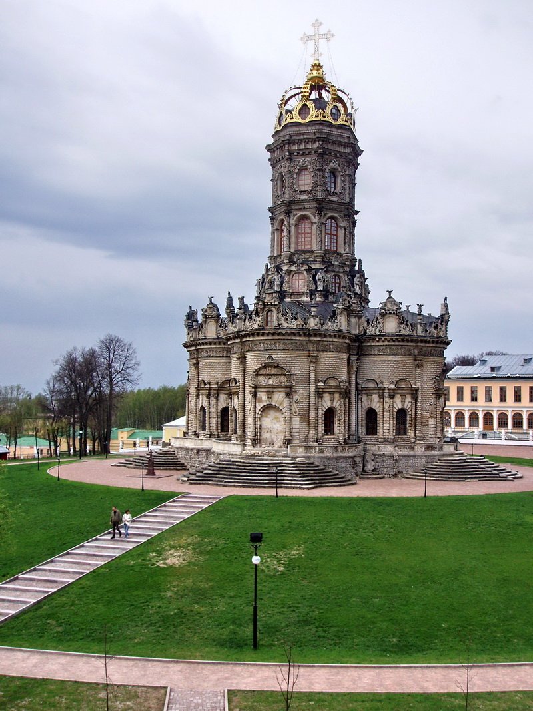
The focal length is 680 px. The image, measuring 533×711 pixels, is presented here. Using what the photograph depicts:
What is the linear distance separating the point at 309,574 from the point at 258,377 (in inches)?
799

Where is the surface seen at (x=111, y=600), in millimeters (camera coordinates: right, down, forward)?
(-5158, 8153, 22562)

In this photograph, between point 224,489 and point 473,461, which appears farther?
point 473,461

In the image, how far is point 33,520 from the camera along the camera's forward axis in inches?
1304

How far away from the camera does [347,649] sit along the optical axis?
18797 millimetres

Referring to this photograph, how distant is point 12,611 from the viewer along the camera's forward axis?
21.9 metres

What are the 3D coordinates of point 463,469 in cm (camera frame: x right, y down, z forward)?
(1325, 769, 4559)

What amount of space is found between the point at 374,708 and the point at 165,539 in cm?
1520

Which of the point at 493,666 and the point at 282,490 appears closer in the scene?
the point at 493,666

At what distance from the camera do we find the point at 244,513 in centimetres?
3184

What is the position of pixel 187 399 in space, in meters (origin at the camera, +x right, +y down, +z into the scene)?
(-6.24, 3.45, 53.56)

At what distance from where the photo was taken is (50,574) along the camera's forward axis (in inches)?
998

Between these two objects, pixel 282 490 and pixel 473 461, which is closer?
pixel 282 490

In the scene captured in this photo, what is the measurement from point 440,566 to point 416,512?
23.7ft

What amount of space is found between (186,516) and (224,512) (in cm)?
180

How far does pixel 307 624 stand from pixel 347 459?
23.5 meters

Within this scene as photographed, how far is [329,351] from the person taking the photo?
44.5m

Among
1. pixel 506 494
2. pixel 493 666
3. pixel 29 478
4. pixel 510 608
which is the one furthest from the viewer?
pixel 29 478

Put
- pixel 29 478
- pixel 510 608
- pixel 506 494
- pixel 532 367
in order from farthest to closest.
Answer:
pixel 532 367 > pixel 29 478 > pixel 506 494 > pixel 510 608

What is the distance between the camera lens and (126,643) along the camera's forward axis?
1914 cm

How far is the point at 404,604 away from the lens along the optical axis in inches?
860

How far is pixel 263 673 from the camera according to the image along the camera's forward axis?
1683cm

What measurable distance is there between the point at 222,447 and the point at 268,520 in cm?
1522
